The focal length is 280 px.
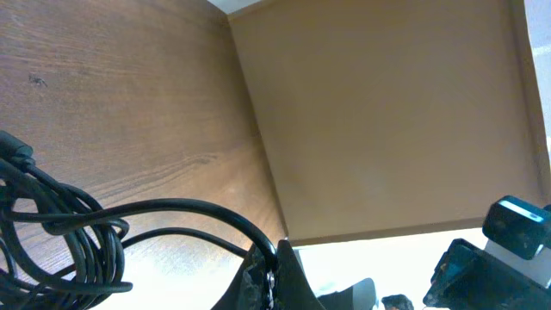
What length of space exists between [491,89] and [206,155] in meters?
0.80

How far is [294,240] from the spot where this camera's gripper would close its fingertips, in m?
0.97

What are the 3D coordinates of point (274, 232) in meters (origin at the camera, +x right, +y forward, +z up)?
(-0.006, 0.886, -0.242)

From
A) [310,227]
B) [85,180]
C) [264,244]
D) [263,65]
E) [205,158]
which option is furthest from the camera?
[310,227]

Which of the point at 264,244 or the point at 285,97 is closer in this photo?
the point at 264,244

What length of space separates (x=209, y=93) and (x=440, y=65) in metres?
0.66

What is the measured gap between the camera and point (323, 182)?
963 mm

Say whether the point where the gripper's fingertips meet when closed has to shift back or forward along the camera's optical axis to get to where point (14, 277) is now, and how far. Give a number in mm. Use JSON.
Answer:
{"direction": "forward", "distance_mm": 129}

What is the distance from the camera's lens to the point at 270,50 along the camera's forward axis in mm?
929

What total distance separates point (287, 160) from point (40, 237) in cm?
77.0

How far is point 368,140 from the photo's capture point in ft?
2.95

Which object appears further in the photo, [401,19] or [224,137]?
[401,19]

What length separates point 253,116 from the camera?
3.106 ft

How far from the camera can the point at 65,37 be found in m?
0.33

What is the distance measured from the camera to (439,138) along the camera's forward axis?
841 millimetres

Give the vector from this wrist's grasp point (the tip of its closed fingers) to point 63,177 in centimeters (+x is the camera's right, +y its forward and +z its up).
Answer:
(-22.4, 19.8, 1.0)

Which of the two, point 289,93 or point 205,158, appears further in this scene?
point 289,93

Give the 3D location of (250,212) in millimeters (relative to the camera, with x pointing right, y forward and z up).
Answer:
(-66, 741, -150)

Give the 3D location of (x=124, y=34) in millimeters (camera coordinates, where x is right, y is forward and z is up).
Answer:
(-237, 433, 190)

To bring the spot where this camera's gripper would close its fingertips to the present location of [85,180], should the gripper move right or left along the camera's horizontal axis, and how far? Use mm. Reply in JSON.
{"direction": "left", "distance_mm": 217}

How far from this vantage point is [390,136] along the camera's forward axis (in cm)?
87.8

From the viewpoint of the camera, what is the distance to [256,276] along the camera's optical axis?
68mm

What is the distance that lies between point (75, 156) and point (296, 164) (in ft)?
2.39

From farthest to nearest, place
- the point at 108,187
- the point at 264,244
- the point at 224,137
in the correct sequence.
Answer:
the point at 224,137 > the point at 108,187 > the point at 264,244

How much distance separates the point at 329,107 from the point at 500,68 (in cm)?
48.0

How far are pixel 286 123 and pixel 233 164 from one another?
31.7cm

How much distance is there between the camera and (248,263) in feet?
0.24
